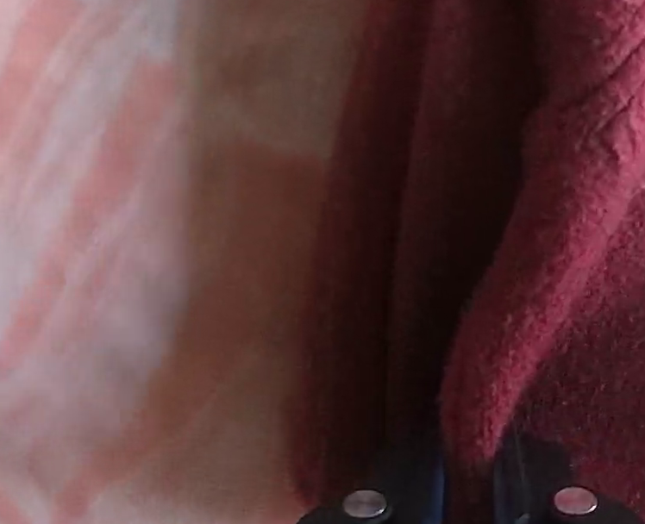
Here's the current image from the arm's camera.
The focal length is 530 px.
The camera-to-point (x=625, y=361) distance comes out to ten centimetres.
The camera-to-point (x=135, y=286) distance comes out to twelve centimetres.
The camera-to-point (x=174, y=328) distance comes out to twelve centimetres.
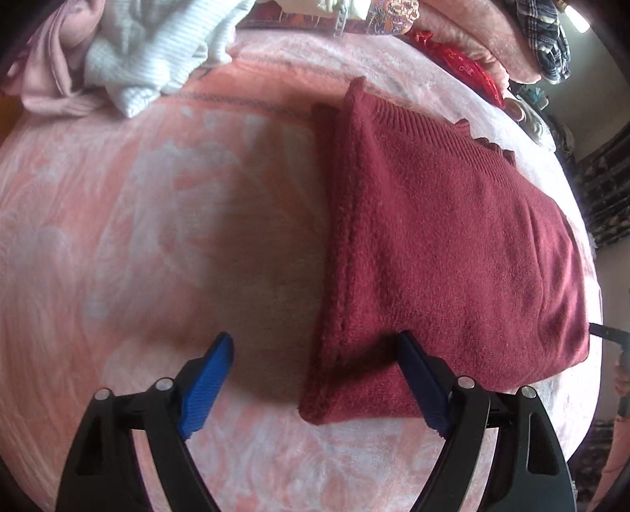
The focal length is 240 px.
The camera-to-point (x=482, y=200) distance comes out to eighteen centimetres.
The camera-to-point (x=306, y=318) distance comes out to fourteen centimetres.
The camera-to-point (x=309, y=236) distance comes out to sixteen centimetres.
